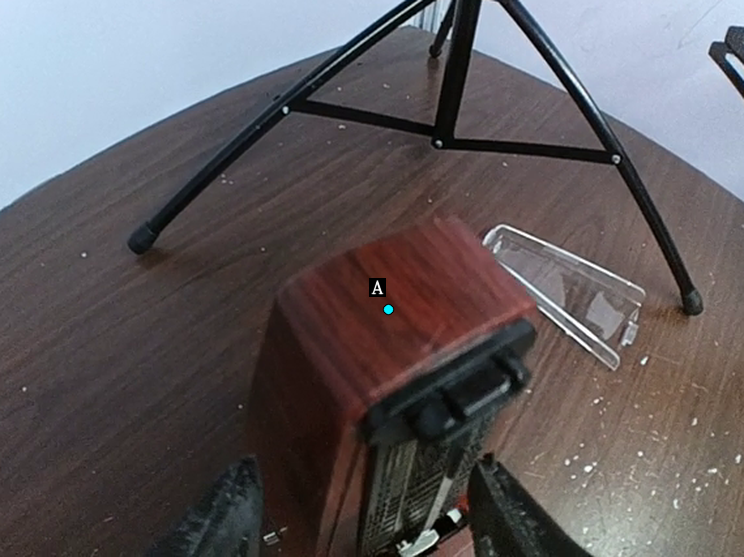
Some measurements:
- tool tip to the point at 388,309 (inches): 2.1
